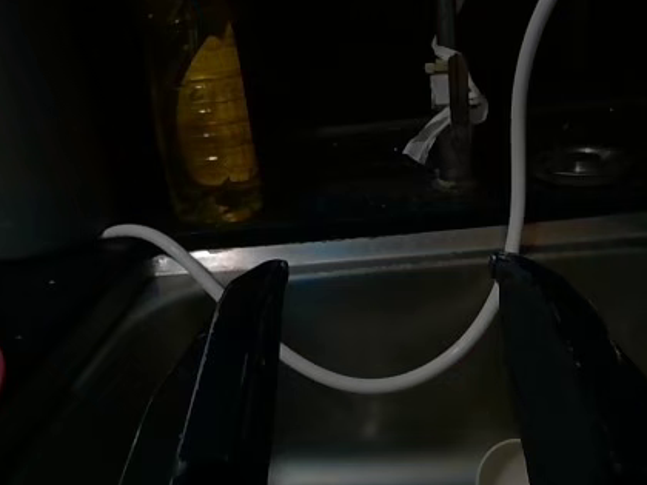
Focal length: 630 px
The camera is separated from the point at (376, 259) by 476 millimeters.
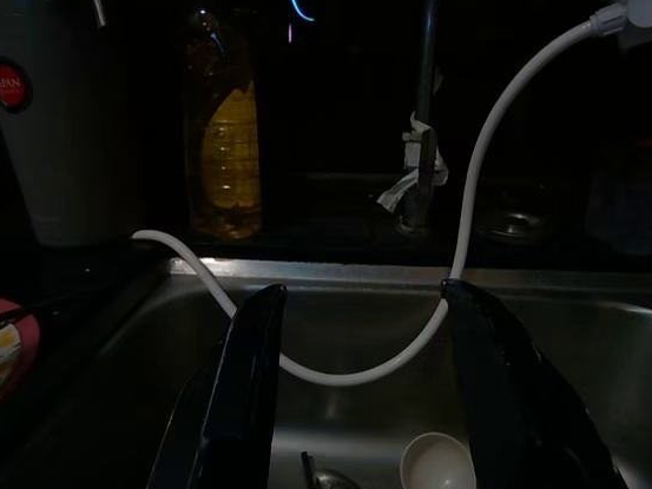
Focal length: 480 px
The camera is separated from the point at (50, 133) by 415 millimeters.
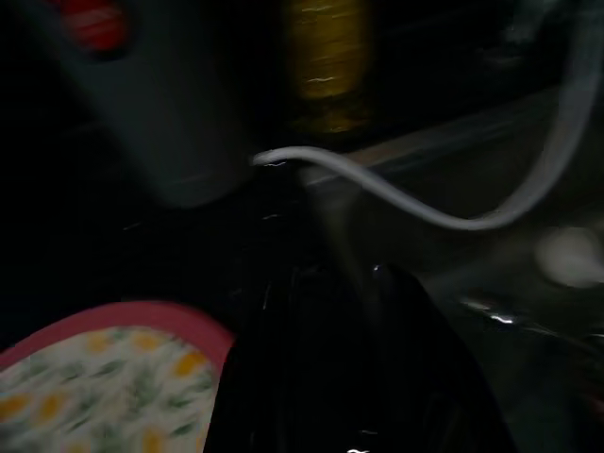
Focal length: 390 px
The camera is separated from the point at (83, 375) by 216 millimeters.
